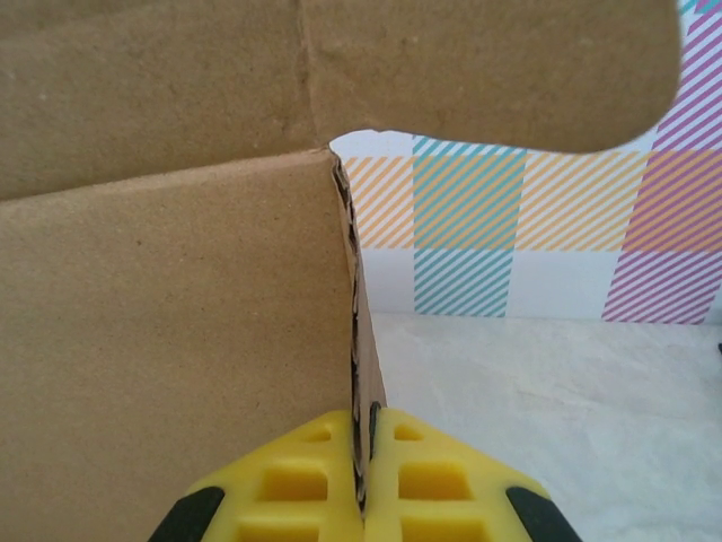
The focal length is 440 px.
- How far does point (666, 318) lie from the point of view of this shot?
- The camera is 40.5 cm from point (666, 318).
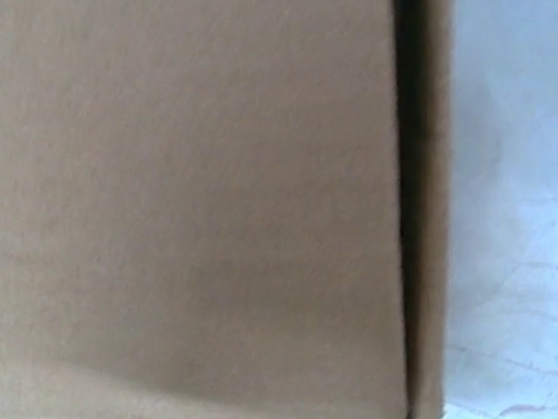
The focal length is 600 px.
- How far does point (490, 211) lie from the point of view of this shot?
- The camera is 15.0 cm from point (490, 211).
